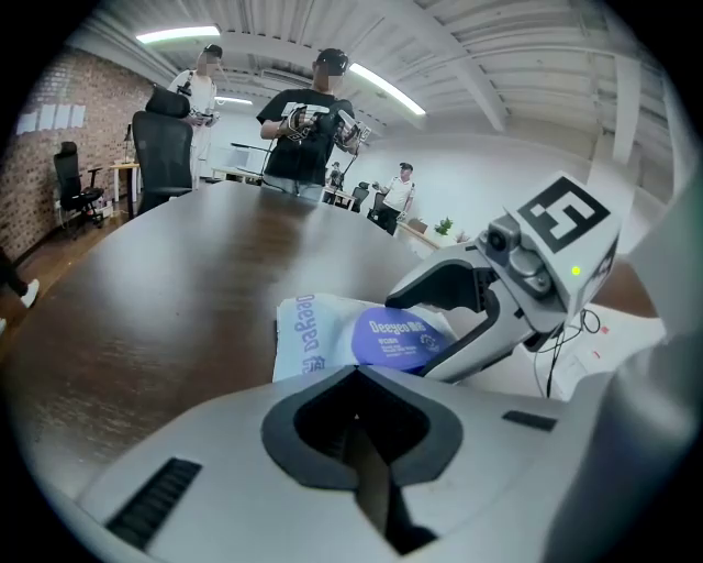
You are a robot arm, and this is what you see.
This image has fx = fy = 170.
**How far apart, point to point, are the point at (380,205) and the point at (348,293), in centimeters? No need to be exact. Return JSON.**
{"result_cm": 302}

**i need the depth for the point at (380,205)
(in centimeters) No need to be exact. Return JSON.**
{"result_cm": 286}

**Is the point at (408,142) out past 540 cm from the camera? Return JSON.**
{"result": false}

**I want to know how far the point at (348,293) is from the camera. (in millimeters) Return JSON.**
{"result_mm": 248}

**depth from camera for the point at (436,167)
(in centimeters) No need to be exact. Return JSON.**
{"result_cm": 238}

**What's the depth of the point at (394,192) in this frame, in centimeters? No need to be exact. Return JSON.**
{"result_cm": 245}

